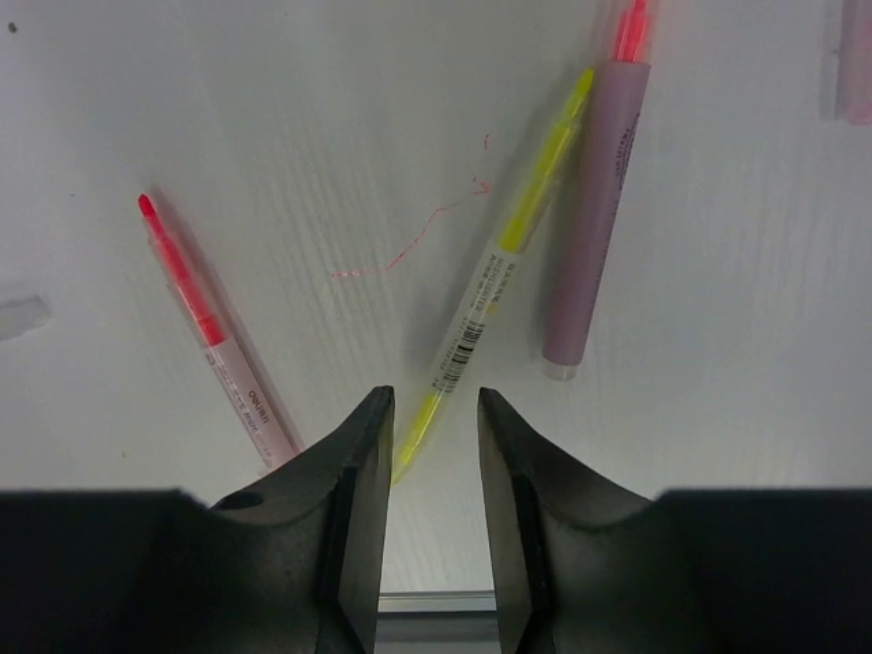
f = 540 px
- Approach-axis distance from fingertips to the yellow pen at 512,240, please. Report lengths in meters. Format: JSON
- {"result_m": 0.026}
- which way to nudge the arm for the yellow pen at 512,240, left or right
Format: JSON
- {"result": "right"}
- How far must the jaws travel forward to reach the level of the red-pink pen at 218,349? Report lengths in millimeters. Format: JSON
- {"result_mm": 20}
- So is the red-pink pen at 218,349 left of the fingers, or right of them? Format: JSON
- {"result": "left"}
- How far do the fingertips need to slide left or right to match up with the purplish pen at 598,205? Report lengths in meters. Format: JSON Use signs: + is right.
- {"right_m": 0.040}
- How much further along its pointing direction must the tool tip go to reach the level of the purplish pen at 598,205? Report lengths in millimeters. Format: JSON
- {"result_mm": 26}
